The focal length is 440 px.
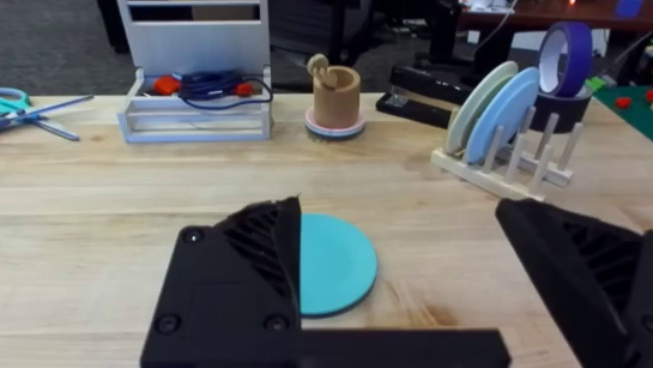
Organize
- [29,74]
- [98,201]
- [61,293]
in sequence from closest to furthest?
[61,293] → [98,201] → [29,74]

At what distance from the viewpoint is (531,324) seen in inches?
13.85

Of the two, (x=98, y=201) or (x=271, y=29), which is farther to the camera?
(x=271, y=29)

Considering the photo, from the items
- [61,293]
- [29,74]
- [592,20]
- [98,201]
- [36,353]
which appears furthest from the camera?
[29,74]

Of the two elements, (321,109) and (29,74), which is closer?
(321,109)

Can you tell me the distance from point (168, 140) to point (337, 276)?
30.0 centimetres

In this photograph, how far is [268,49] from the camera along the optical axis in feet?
1.91

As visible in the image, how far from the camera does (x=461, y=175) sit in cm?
49.8

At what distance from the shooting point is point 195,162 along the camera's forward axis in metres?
0.51

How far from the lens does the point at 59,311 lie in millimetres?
341

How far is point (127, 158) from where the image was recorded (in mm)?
511

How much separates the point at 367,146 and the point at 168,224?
255 mm

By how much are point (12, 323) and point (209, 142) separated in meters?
0.29

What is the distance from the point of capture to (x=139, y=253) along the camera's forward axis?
15.44 inches

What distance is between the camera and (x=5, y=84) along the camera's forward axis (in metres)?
2.60

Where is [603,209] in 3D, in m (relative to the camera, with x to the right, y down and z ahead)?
(0.283, 0.026, 0.465)

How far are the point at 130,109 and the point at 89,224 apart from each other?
17.7 centimetres

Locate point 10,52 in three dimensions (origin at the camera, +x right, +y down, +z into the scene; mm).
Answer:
(-2276, -949, 2993)

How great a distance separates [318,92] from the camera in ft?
1.75

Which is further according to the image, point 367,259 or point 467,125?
point 467,125

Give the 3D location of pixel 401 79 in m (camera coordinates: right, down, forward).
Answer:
(0.102, -0.141, 0.594)

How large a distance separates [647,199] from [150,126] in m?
0.58

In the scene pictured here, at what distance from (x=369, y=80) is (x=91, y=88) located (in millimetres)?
1686
